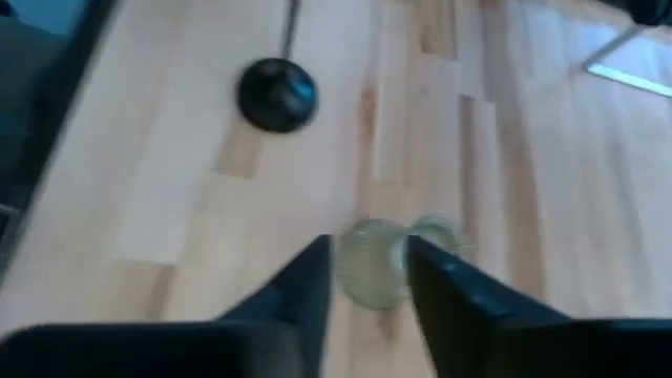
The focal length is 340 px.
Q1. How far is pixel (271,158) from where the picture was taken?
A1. Its depth is about 270 millimeters.

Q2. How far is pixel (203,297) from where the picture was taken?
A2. Its depth is about 226 millimeters.

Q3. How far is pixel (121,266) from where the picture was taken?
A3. Its depth is about 219 millimeters.

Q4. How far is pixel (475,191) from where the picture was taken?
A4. Its depth is about 315 millimeters.

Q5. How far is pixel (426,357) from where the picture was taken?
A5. Its depth is about 254 millimeters.

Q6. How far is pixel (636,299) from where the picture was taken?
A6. Its depth is about 326 millimeters.

